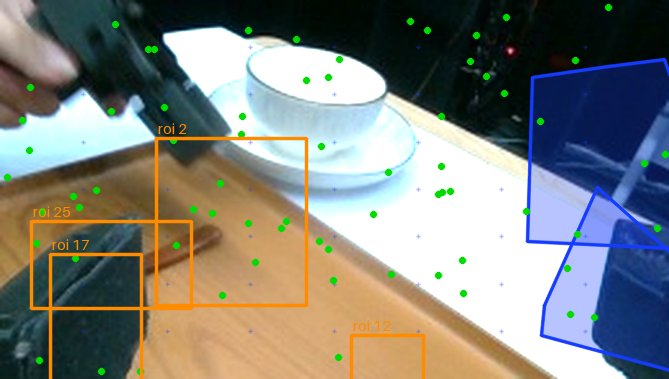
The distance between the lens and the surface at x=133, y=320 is eighty-two millimetres.
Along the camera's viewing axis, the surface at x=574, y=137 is one thousand eight hundred seventy-eight millimetres out.
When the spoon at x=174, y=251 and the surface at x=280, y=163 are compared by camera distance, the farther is the surface at x=280, y=163.
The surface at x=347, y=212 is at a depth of four hundred twenty-two millimetres.
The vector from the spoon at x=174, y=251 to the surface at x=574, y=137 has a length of one thousand seven hundred ninety millimetres.
